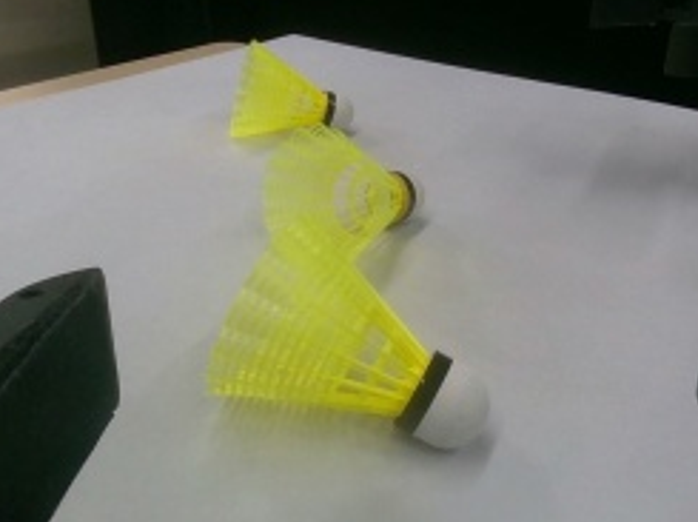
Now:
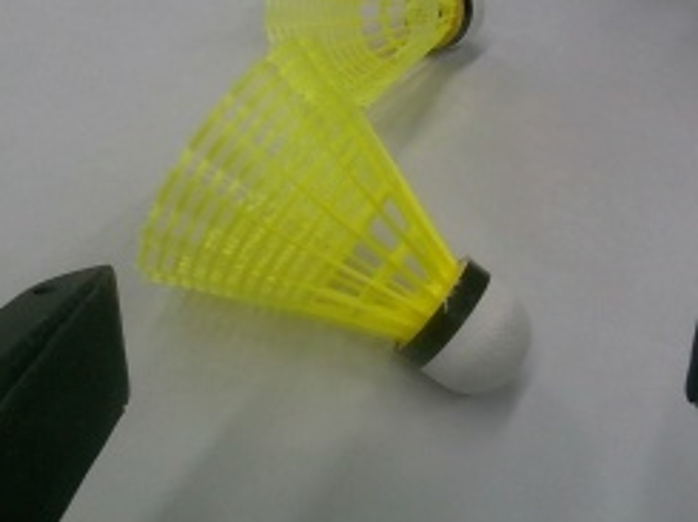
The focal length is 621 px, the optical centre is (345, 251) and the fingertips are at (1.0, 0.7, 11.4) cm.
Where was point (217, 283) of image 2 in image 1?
[264, 384]
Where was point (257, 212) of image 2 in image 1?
[290, 324]
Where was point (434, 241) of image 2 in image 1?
[410, 338]
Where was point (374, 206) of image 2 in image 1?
[367, 318]
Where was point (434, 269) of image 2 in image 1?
[412, 356]
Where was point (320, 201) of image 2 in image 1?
[332, 315]
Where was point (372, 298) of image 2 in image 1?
[374, 381]
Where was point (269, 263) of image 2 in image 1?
[301, 362]
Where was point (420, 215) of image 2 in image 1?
[397, 320]
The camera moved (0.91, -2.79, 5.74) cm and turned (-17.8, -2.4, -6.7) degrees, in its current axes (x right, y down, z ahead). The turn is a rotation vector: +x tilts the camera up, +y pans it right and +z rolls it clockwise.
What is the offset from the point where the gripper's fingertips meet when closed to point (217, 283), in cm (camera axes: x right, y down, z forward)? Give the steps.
In image 1: (264, 384)
Lens distortion: small
Corrected for the turn = (264, 384) rotated by (17.8, 2.4, 6.7) degrees = (288, 181)
Shift in y = 181 − 283 = -102 px
Pixels from centre = 181 − 251 = -70 px
Depth = (focal length × move down − pixels from centre × move ahead) ÷ shift = (621 × (-2.79) − (-70) × 5.74) ÷ (-102) = (-1732.59 − (-401.8)) ÷ (-102) = -1330.79 ÷ (-102) = 13.0 cm
Right of the camera = (x − centre x) × depth ÷ focal length = (217 − 345) × 13.0 ÷ 621 = -2.7 cm
Down from the camera = (y − centre y) × depth ÷ focal length = (283 − 251) × 13.0 ÷ 621 = 0.7 cm
Offset = (right, down, depth) − fingertips = (-2.7, 0.7, 13.0) − (1.0, 0.7, 11.4) = (-3.7, 0.0, 1.6) cm
Would the fingertips close on that exact spot? no
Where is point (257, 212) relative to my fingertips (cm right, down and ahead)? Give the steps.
In image 1: (290, 324)
Lens distortion: small
Corrected for the turn = (290, 324) rotated by (17.8, 2.4, 6.7) degrees = (319, 124)
Shift in y = 124 − 212 = -88 px
Pixels from centre = 124 − 251 = -127 px
Depth = (focal length × move down − pixels from centre × move ahead) ÷ shift = (621 × (-2.79) − (-127) × 5.74) ÷ (-88) = (-1732.59 − (-728.98)) ÷ (-88) = -1003.61 ÷ (-88) = 11.4 cm
Right of the camera = (x − centre x) × depth ÷ focal length = (257 − 345) × 11.4 ÷ 621 = -1.6 cm
Down from the camera = (y − centre y) × depth ÷ focal length = (212 − 251) × 11.4 ÷ 621 = -0.7 cm
Offset = (right, down, depth) − fingertips = (-1.6, -0.7, 11.4) − (1.0, 0.7, 11.4) = (-2.6, -1.4, 0.0) cm
Would the fingertips close on that exact spot? maybe
